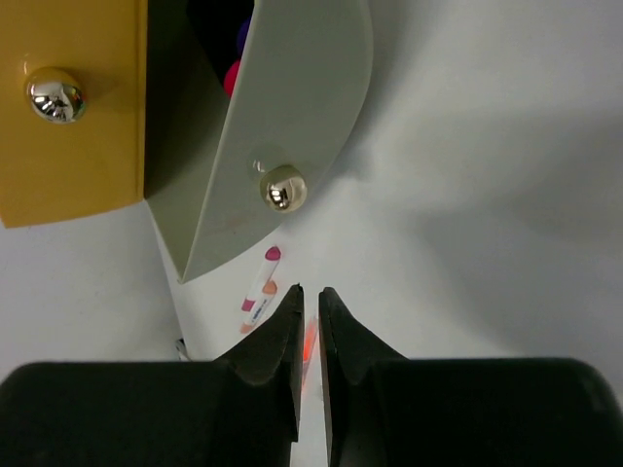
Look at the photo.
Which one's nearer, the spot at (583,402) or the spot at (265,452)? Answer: the spot at (583,402)
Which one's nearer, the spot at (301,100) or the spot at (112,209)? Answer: the spot at (301,100)
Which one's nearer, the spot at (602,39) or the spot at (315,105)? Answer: the spot at (602,39)
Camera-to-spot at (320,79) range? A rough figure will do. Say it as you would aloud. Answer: one hundred forty-five millimetres
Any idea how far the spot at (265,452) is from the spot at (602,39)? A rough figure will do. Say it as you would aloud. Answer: one hundred fifty millimetres
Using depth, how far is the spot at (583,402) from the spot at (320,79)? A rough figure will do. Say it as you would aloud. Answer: one hundred thirty-seven millimetres
